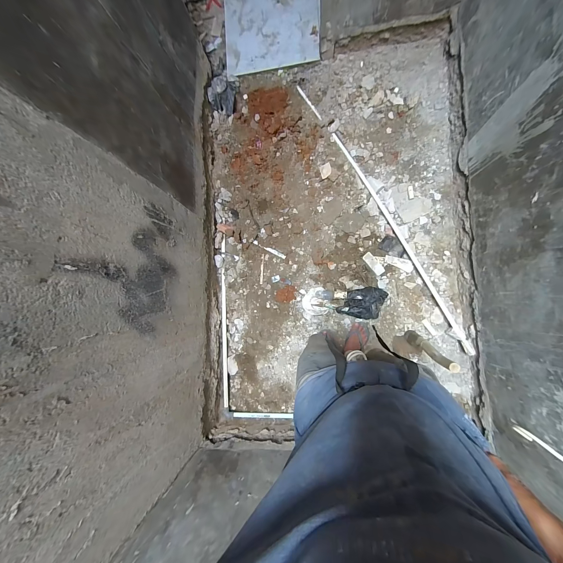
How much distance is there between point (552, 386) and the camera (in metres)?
0.767

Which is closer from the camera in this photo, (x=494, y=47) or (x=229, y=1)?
(x=494, y=47)

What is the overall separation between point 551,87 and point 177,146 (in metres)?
1.414

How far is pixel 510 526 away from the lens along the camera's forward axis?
24.5cm

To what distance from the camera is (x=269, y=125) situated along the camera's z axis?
5.230 ft

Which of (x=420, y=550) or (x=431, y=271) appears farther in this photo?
(x=431, y=271)

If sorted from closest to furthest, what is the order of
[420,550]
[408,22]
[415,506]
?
[420,550]
[415,506]
[408,22]

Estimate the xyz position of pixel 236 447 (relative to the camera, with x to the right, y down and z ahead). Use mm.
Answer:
(-235, 861, 1230)

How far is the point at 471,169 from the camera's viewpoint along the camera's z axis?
1.130 m

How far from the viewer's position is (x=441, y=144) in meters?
1.372

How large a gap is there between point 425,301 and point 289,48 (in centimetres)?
181.1

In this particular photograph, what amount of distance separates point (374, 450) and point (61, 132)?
3.212 ft

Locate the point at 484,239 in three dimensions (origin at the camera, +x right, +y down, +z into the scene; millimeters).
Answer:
(904, -189, 1058)

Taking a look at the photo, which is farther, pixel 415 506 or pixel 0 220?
pixel 0 220

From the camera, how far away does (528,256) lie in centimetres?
84.2

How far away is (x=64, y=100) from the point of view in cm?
63.2

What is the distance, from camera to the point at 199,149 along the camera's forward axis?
4.482 feet

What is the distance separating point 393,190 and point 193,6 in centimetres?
199.2

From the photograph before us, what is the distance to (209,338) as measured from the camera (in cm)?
141.5

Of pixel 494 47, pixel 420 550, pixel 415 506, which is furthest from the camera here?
pixel 494 47

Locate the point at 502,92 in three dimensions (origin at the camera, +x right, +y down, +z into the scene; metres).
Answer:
(0.894, -0.765, 0.962)

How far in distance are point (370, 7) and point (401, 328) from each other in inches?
67.43

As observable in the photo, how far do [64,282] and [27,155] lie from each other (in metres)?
0.303
